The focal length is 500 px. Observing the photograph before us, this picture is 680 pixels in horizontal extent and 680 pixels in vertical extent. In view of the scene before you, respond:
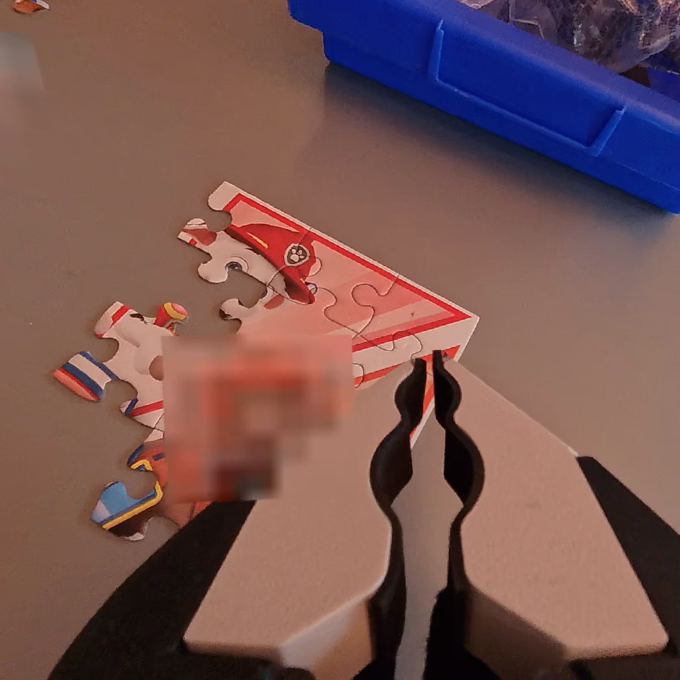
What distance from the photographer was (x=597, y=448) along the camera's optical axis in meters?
0.18

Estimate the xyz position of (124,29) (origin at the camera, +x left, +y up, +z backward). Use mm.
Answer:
(88, 133, -265)

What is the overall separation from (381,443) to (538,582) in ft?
0.13

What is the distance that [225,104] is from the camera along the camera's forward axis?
0.25 metres

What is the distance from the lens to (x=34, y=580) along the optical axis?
0.15m

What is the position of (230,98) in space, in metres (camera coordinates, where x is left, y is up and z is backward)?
(0.043, 0.102, -0.251)

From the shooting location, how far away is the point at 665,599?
0.06 m

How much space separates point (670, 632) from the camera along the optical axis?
0.176 ft

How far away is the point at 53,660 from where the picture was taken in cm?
14.5

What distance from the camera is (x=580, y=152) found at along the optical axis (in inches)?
8.47

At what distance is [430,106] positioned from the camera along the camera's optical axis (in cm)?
25.7

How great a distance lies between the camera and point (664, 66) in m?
0.20

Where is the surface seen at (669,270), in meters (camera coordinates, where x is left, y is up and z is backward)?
(-0.155, 0.032, -0.218)
